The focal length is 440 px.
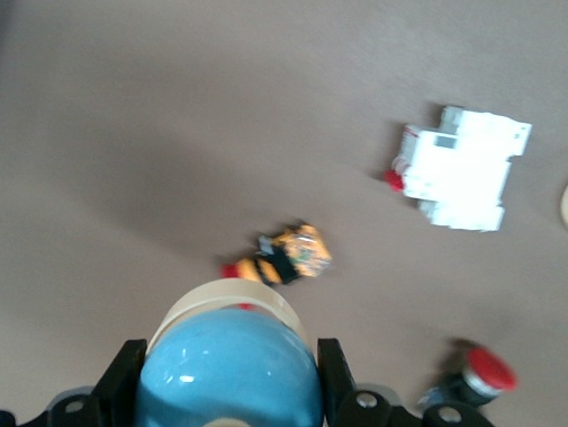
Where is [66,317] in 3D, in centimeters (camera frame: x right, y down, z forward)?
(-18.7, 8.9, 36.7)

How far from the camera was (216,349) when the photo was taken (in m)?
0.119

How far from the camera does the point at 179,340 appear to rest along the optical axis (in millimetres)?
122

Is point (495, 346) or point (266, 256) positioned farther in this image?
point (495, 346)

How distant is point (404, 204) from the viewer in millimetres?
330

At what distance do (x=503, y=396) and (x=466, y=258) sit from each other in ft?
0.444

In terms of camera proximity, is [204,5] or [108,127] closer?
[204,5]

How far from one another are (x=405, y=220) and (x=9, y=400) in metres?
0.394

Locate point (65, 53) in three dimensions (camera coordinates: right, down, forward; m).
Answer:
(-0.155, -0.113, 0.295)

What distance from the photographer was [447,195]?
0.956 feet

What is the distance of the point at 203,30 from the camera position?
29.0 centimetres

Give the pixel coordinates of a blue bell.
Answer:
[228, 377]

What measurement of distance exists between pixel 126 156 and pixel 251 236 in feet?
0.369

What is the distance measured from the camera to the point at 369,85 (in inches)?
11.86

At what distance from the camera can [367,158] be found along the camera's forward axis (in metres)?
0.318

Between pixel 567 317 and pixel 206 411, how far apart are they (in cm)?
34.7

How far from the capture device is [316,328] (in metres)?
0.365
